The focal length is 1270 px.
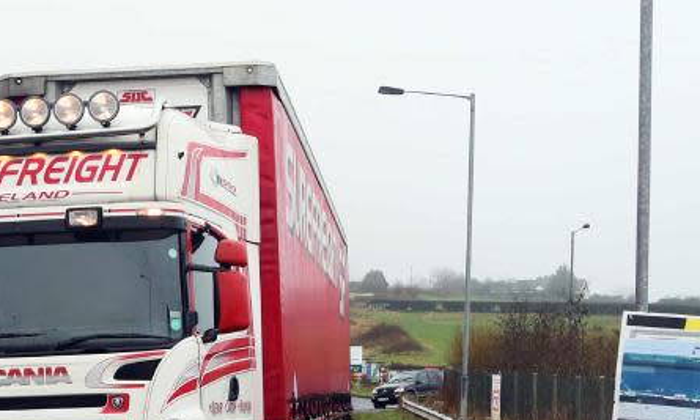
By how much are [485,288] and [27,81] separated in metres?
58.4

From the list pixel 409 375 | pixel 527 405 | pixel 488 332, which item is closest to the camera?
pixel 527 405

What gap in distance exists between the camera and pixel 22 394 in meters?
9.01

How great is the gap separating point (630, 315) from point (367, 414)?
47.0 metres

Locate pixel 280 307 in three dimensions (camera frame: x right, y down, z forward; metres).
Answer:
(-0.61, 0.87, 11.41)

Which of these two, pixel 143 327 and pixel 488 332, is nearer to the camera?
pixel 143 327

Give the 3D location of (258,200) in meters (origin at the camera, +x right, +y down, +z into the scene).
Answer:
(-0.79, -0.08, 11.25)

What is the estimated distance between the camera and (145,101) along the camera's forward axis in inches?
453

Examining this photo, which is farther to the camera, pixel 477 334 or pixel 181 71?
pixel 477 334

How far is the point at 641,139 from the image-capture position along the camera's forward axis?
14.3 m

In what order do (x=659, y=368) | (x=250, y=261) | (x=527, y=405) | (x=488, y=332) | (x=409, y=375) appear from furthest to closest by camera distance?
(x=409, y=375) → (x=488, y=332) → (x=527, y=405) → (x=250, y=261) → (x=659, y=368)

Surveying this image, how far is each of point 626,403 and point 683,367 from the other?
218 mm

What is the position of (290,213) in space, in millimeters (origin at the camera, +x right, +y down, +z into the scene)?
(-565, 32, 12274)

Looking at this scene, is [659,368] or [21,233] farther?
[21,233]

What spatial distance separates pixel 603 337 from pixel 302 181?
23.2m

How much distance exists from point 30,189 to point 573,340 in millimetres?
27845

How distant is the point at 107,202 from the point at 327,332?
8.16 m

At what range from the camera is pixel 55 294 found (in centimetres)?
928

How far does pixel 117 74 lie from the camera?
38.5 ft

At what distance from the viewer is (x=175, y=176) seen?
9.43 m

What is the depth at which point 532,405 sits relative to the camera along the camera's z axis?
33375mm

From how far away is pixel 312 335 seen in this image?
47.6 ft

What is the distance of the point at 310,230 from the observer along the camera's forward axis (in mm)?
14662
